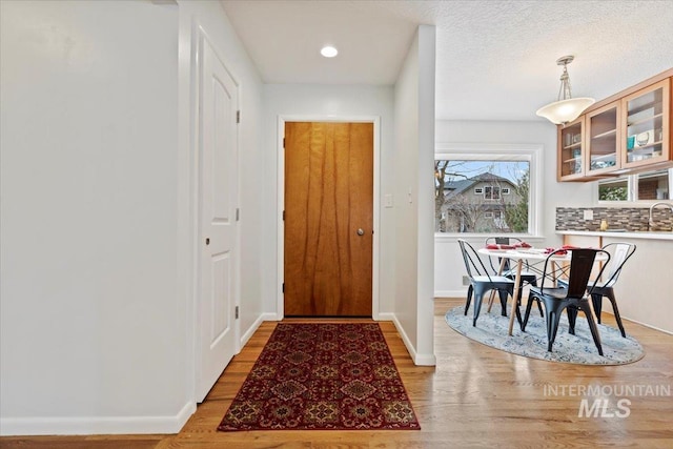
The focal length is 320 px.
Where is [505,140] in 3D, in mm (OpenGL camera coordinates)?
(2241, 1117, -4230)

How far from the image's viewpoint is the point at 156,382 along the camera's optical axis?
4.80 ft

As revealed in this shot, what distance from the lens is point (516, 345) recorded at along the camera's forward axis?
2502 millimetres

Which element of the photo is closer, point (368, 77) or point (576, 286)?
point (576, 286)

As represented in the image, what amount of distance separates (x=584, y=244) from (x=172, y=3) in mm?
4534

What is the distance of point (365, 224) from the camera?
10.8 feet

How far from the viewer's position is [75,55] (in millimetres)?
1421

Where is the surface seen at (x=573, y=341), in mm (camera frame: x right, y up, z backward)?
(1926, -948, -2588)

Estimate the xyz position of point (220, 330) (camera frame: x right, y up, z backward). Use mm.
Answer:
(-732, -669, -2008)

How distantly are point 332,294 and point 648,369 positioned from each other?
96.1 inches

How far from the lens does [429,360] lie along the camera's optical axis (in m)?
2.18

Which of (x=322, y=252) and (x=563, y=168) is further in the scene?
(x=563, y=168)

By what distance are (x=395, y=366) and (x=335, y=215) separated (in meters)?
1.60

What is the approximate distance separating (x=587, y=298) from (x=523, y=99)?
7.34ft

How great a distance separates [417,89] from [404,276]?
4.76ft

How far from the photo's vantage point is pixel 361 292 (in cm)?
329

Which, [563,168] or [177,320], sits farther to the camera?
[563,168]

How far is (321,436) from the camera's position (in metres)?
1.46

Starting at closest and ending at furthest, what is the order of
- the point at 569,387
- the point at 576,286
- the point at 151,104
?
the point at 151,104 → the point at 569,387 → the point at 576,286

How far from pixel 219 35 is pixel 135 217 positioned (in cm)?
129

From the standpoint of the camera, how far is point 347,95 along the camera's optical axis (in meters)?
3.21

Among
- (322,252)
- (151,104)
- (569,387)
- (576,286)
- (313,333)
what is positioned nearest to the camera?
(151,104)

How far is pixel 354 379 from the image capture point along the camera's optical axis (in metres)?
1.98
